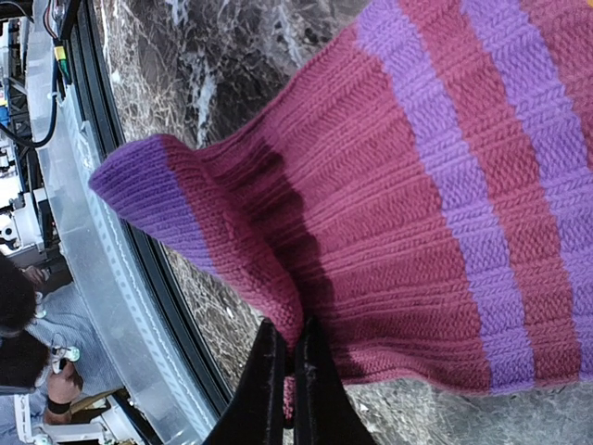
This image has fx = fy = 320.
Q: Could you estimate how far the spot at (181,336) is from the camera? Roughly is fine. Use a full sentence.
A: Relative to the camera, the spot at (181,336) sits at a depth of 19 centimeters.
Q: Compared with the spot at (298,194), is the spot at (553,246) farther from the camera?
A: no
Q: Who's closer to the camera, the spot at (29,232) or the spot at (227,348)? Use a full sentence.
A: Between the spot at (227,348) and the spot at (29,232), the nearer to the camera turns out to be the spot at (227,348).
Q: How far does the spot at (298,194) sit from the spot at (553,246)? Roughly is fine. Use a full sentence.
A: The distance separating the spot at (553,246) and the spot at (298,194) is roughly 6 centimeters.
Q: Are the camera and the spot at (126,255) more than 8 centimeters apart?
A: yes
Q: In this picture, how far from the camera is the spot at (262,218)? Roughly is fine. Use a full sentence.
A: Judging by eye, the spot at (262,218) is 8 centimeters from the camera.
